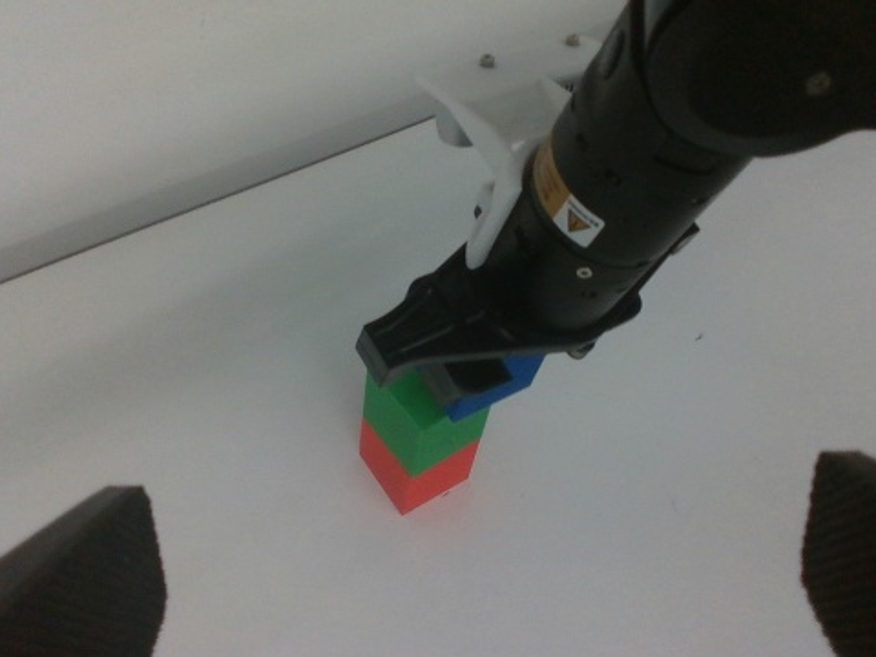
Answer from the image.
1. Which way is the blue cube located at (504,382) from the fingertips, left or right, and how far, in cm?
2.2cm to the right or so.
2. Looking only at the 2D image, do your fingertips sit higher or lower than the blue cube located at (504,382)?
In the 2D image, the fingertips appear lower than the blue cube located at (504,382).
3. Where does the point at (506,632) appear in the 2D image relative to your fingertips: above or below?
The point at (506,632) appears below the fingertips in the 2D image.
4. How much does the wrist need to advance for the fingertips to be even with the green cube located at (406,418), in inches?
10.9in or so.
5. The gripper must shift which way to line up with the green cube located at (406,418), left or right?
Left, judging by the image.
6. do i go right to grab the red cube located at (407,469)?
No
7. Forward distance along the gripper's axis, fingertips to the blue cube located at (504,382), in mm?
Close to 229mm.
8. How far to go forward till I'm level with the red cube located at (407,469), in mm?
290mm in the pointing direction.
